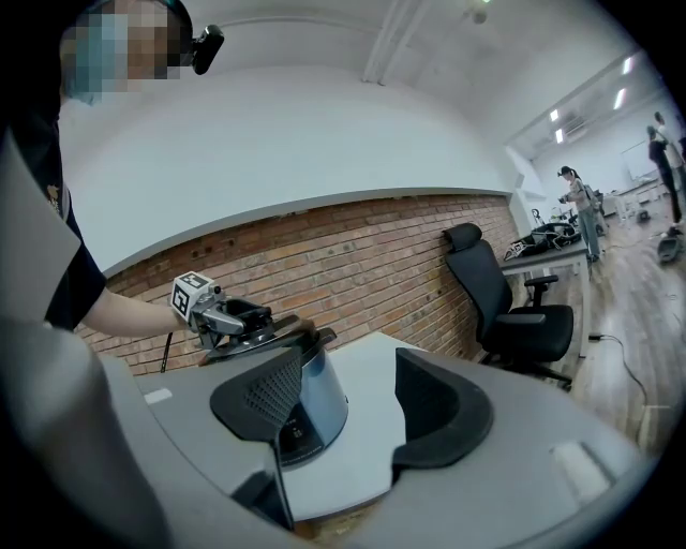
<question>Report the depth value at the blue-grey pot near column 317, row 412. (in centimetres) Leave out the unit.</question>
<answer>20.2</answer>
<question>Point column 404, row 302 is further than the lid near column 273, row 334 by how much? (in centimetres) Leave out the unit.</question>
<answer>57.7</answer>
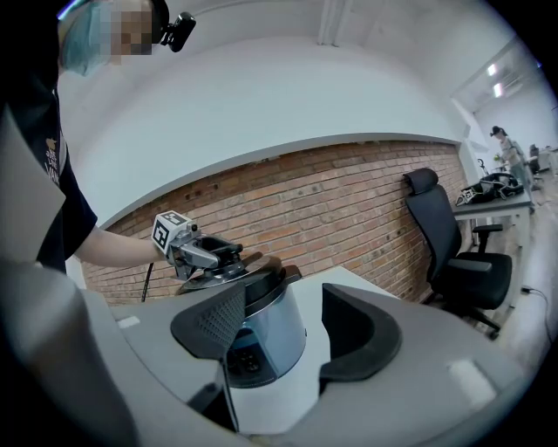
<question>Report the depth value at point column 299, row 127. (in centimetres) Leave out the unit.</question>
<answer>60.0</answer>
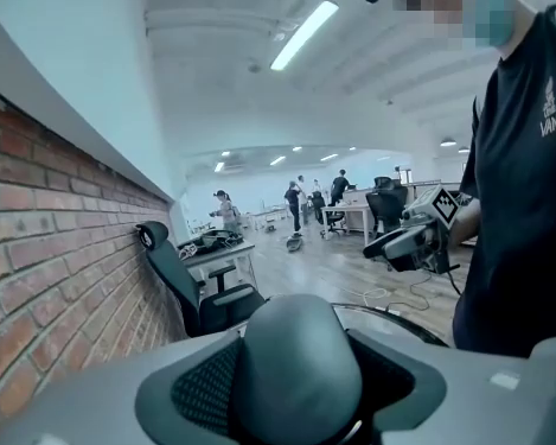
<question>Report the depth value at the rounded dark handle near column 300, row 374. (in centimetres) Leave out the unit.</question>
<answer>7.5</answer>
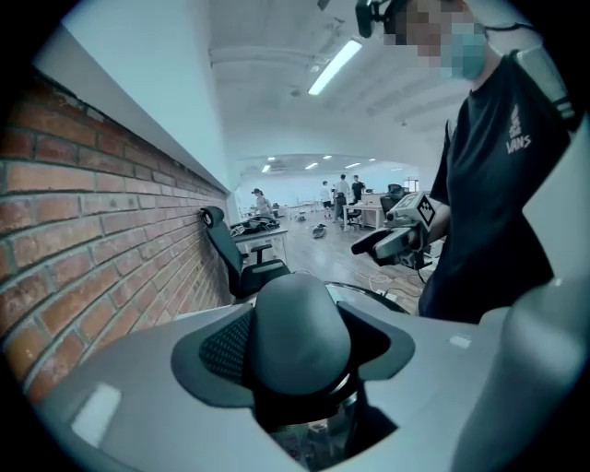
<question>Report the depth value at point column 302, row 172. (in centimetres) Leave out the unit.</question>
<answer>519.1</answer>
